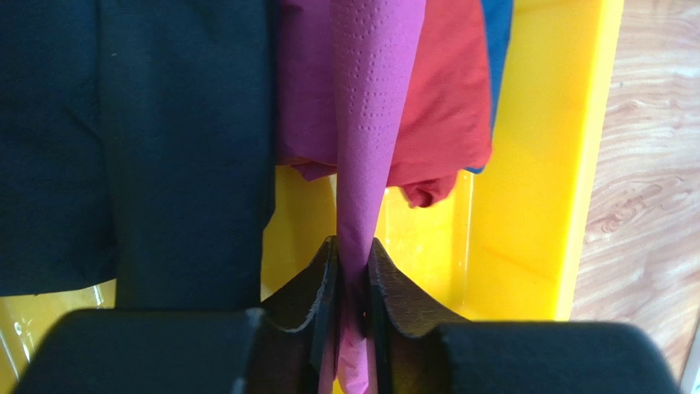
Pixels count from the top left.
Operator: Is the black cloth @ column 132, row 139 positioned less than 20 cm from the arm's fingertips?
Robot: yep
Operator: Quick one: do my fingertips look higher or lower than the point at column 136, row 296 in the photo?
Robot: higher
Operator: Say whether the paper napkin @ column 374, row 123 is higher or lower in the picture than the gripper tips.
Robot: higher
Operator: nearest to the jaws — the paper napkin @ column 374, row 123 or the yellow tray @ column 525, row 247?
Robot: paper napkin
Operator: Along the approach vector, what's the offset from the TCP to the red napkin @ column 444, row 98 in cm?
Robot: 3.2
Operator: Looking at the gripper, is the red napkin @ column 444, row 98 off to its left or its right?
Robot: right
